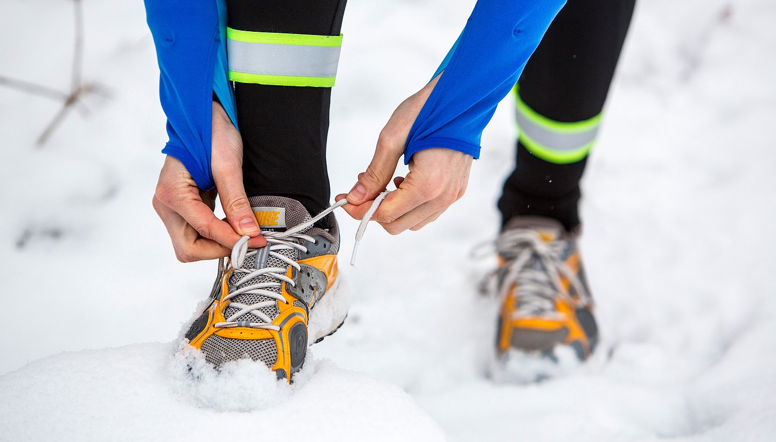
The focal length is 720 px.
Query: So how far is the spot at pixel 348,356 from the neon yellow reflective strip @ 284,38?
(A) 34.3 inches
(B) 16.0 inches
Result: (B)
Query: Quick one: the neon yellow reflective strip @ 284,38 nearer the lens than the spot at pixel 348,356?
(A) No
(B) Yes
Result: (B)
Query: Which of the spot at pixel 50,211 or the spot at pixel 249,33 is the shorter distance from the camera?
(A) the spot at pixel 249,33
(B) the spot at pixel 50,211
Result: (A)
Query: What's farther from the viewpoint: the orange and gray running shoe @ 275,290 or the spot at pixel 11,210?
(A) the spot at pixel 11,210
(B) the orange and gray running shoe @ 275,290
Result: (A)
Query: Say how far the orange and gray running shoe @ 275,290 is from the spot at pixel 249,33.
(A) 20.9 inches
(B) 9.8 inches
Result: (B)
Query: distance the spot at pixel 50,211 and the spot at pixel 11,210
(A) 4.4 inches
(B) 9.5 inches
(C) 2.0 inches
Result: (C)
